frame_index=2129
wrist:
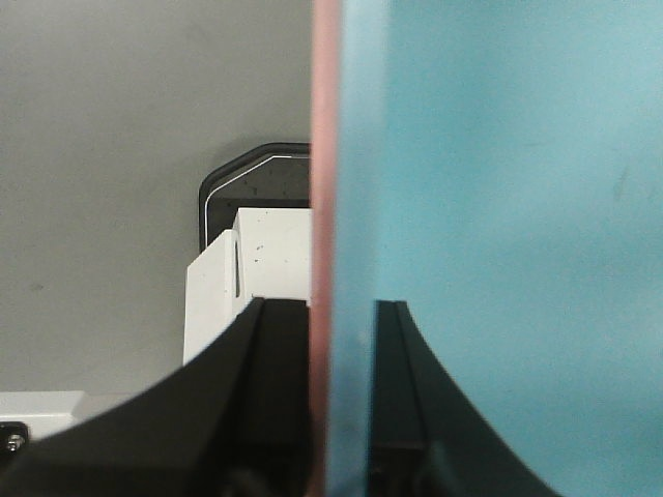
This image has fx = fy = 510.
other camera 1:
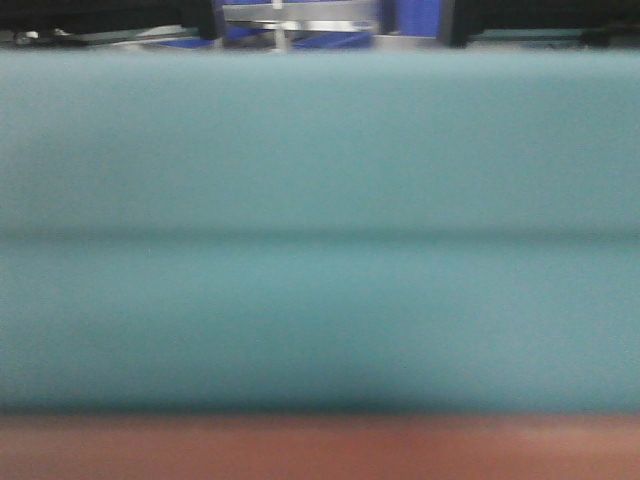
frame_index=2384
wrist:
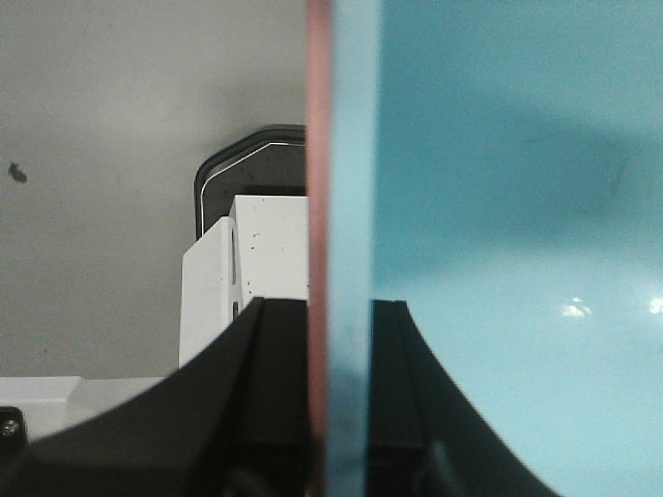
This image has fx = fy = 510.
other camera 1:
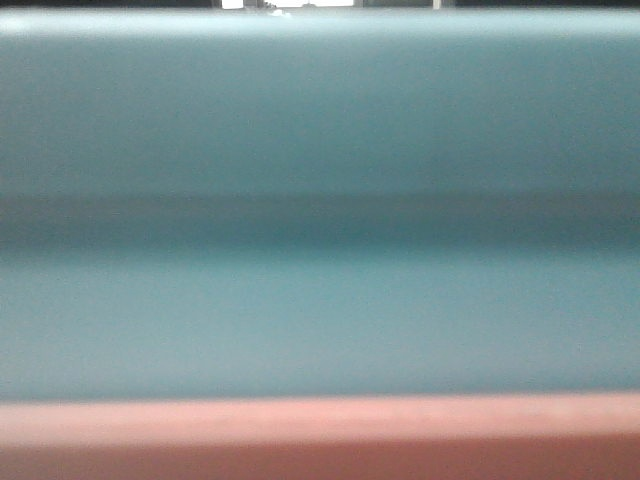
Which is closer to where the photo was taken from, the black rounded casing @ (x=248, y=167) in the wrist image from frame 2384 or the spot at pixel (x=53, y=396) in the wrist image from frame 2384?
the spot at pixel (x=53, y=396) in the wrist image from frame 2384

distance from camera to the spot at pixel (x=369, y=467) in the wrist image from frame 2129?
76 mm

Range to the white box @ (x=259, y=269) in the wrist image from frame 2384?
831 mm

